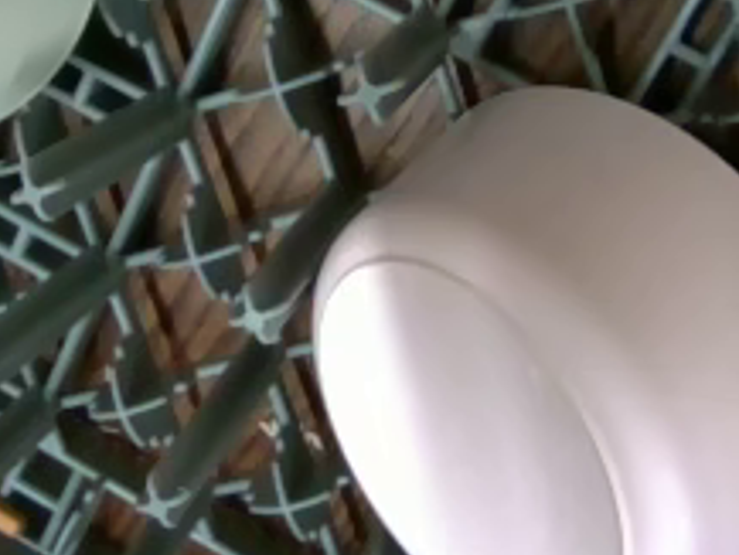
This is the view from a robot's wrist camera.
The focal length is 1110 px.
what's the real distance the surface at (618,301) to the surface at (682,219)
22 mm
Pick the nearer of the surface at (716,100) and the surface at (618,301).
the surface at (618,301)
Which has the larger distance to the camera, the surface at (590,185) or the surface at (280,468)?
the surface at (280,468)
How far is the surface at (682,219) from where the picture was taken?
197 mm
depth of the surface at (413,464)
237 mm
What's the depth of the surface at (318,86) in this frame?
297 mm
How far does the surface at (318,86) sit from the surface at (590,185)?
115 mm
